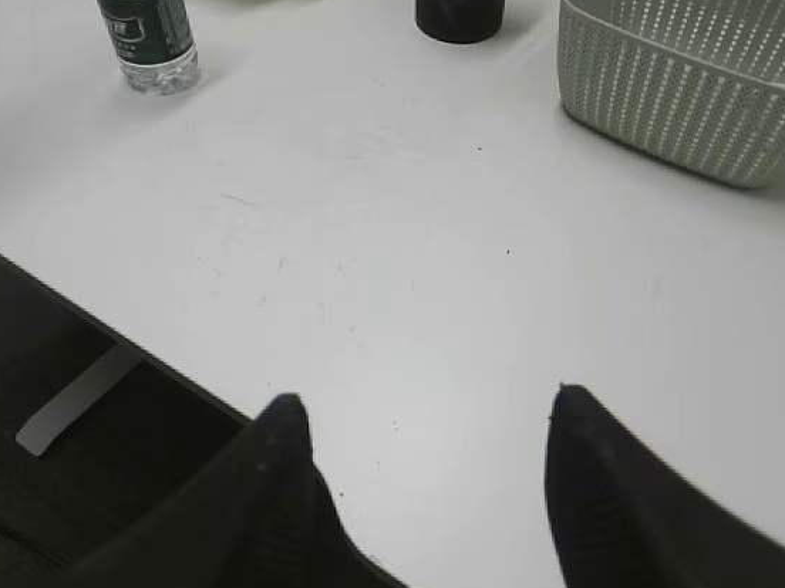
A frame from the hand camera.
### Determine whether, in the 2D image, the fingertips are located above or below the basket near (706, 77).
below

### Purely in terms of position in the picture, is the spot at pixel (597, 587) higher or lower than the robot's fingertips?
lower

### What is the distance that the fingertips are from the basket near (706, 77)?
15.3 in

